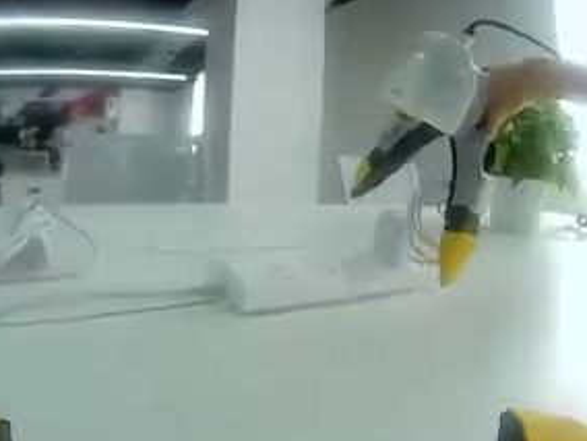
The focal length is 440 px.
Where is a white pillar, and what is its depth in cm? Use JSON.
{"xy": [259, 1], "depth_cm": 268.3}
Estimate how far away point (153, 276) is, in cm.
44.6
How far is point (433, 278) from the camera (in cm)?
47.4
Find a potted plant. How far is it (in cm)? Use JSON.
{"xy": [536, 143], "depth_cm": 77.9}
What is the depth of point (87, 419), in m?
0.194
